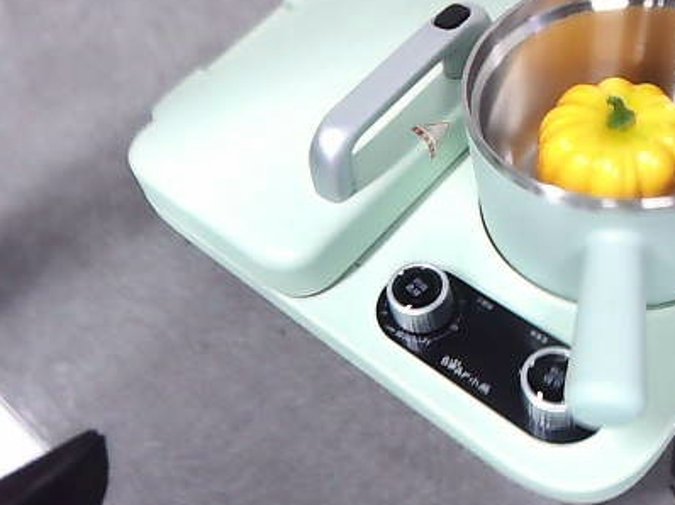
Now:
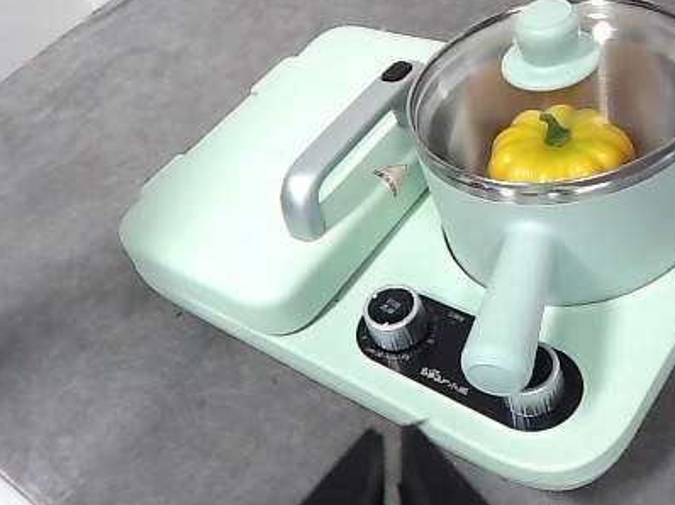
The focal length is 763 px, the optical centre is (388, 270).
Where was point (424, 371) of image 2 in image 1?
[445, 361]
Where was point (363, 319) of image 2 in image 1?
[386, 292]
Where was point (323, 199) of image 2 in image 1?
[355, 155]
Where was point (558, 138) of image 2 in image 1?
[623, 121]
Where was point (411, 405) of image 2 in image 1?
[426, 394]
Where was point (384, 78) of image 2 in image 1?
[436, 23]
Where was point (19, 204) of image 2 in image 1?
[22, 89]
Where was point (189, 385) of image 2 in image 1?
[193, 323]
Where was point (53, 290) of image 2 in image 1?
[55, 195]
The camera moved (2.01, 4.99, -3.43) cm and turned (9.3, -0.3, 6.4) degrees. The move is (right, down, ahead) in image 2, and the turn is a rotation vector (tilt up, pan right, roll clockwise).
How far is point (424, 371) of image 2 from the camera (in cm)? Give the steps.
Same point in image 1: (445, 361)
Lens distortion: small
With the camera's turn undone = (445, 361) rotated by (-9.3, 0.3, -6.4) degrees = (468, 483)
Shift in y = 483 - 371 = 112 px
Pixels from centre = 483 - 270 = 213 px
Depth = (focal length × move down - pixels from centre × move ahead) / shift = (763 × 4.99 - 213 × (-3.43)) / 112 = (3807.37 - (-730.59)) / 112 = 4537.96 / 112 = 40.5 cm
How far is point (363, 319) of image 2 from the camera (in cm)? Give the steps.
Same point in image 1: (386, 292)
Lens distortion: small
With the camera's turn undone = (386, 292) rotated by (-9.3, 0.3, -6.4) degrees = (400, 417)
Shift in y = 417 - 319 = 98 px
Pixels from centre = 417 - 270 = 147 px
Depth = (focal length × move down - pixels from centre × move ahead) / shift = (763 × 4.99 - 147 × (-3.43)) / 98 = (3807.37 - (-504.21)) / 98 = 4311.58 / 98 = 44.0 cm
